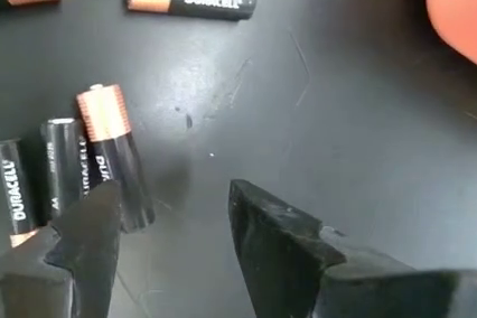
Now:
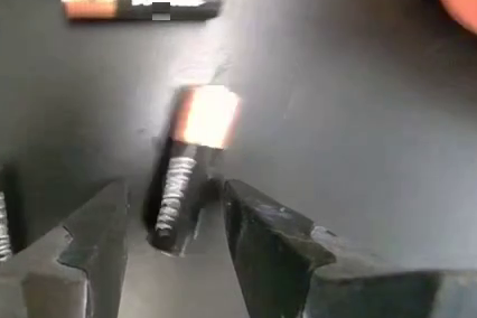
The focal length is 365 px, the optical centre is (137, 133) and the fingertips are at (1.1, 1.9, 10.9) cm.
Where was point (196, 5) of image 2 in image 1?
[236, 7]
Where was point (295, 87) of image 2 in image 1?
[305, 85]
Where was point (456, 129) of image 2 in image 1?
[431, 127]
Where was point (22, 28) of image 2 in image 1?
[89, 14]
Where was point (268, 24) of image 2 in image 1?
[287, 29]
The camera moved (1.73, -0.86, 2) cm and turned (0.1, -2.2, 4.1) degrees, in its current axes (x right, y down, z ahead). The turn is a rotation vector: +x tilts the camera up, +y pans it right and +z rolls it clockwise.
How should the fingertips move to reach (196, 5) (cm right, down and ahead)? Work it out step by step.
Same point in image 1: (236, 7)
Lens distortion: small
With the camera's turn undone = (236, 7) rotated by (-0.1, 2.2, -4.1) degrees = (242, -1)
Shift in x = 242 - 196 = 46 px
Pixels from centre = 242 - 137 = 105 px
Depth = (focal length · move right - pixels from centre · move ahead) / shift = (365 · 1.73 - 105 · 2) / 46 = (631.45 - 210) / 46 = 421.45 / 46 = 9.2 cm
Right of the camera = (x - centre x) · depth / focal length = (196 - 137) · 9.2 / 365 = 1.5 cm
Down from the camera = (y - centre y) · depth / focal length = (5 - 133) · 9.2 / 365 = -3.2 cm
Offset = (right, down, depth) - fingertips = (1.5, -3.2, 9.2) - (1.1, 1.9, 10.9) = (0.4, -5.1, -1.7) cm
Would closing now pinch that exact spot? no
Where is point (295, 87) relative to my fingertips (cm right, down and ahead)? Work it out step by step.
Same point in image 1: (305, 85)
Lens distortion: small
With the camera's turn undone = (305, 85) rotated by (-0.1, 2.2, -4.1) degrees = (318, 72)
Shift in x = 318 - 295 = 23 px
Pixels from centre = 318 - 137 = 181 px
Depth = (focal length · move right - pixels from centre · move ahead) / shift = (365 · 1.73 - 181 · 2) / 23 = (631.45 - 362) / 23 = 269.45 / 23 = 11.7 cm
Right of the camera = (x - centre x) · depth / focal length = (295 - 137) · 11.7 / 365 = 5.1 cm
Down from the camera = (y - centre y) · depth / focal length = (87 - 133) · 11.7 / 365 = -1.5 cm
Offset = (right, down, depth) - fingertips = (5.1, -1.5, 11.7) - (1.1, 1.9, 10.9) = (4.0, -3.4, 0.8) cm
Would closing now pinch that exact spot? no
